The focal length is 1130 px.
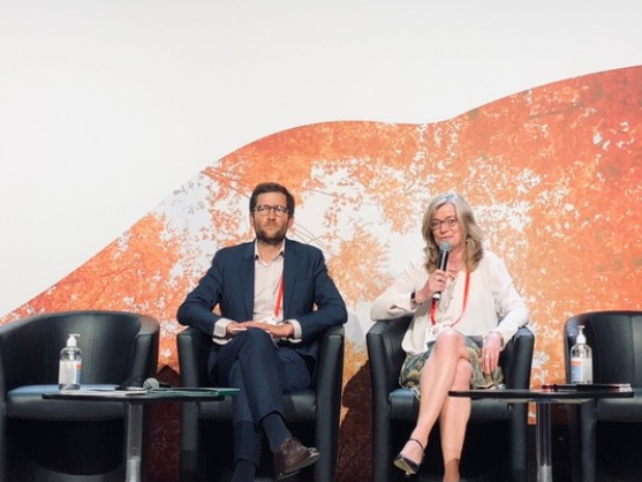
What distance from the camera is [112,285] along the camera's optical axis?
205 inches

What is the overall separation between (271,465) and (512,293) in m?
1.21

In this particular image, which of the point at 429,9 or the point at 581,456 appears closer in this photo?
the point at 581,456

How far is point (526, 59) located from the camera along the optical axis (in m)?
5.19

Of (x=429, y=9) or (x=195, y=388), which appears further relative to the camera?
(x=429, y=9)

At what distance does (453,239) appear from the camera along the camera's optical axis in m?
4.62

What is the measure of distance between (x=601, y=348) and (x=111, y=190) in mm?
2308

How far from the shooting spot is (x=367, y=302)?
515 centimetres

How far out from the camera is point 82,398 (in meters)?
3.74

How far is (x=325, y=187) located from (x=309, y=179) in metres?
0.08

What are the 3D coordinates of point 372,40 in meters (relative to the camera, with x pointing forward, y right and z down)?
(5.26, 0.24, -0.93)

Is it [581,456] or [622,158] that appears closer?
[581,456]

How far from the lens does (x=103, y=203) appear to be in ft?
17.3

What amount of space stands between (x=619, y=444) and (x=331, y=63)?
84.3 inches

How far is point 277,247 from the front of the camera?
4.81 m

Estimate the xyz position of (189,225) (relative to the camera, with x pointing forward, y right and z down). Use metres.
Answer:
(5.22, -0.59, -0.07)

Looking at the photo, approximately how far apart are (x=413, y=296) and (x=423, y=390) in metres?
0.50

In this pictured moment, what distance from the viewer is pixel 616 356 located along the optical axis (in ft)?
15.5

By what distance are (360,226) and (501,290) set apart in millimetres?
854

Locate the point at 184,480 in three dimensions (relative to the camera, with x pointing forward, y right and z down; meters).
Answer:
(4.40, -0.52, 0.92)

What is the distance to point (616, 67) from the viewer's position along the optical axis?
16.9ft
